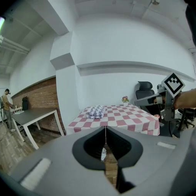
Please tell me the depth of the towel located at (96,111) as seen from the camera. Report lengths in metres. Answer in JSON.
Answer: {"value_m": 0.571}
How far into the scene is the spot at pixel (115,106), counting from the camera? Report lengths in metres. Answer in JSON.
Answer: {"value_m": 0.905}
Could you estimate how far the spot at pixel (65,60) is from the camera? Report lengths in metres. Answer in JSON.
Answer: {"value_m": 0.772}
Check: the spot at pixel (70,51) nearer than 0.47 metres to camera? Answer in JSON.
Answer: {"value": false}
Work out how far the spot at pixel (94,46) is from the camera's viewpoint. Report lengths in metres. Answer in JSON.
Answer: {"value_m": 0.783}
how far between the spot at pixel (69,71) and the towel located at (96,111)
Report lengths in metres. Answer in JSON.
Answer: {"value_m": 0.772}
How far back from the lens is the spot at pixel (69,71)? Report lengths in metres. Answer in JSON.
Answer: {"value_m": 0.861}
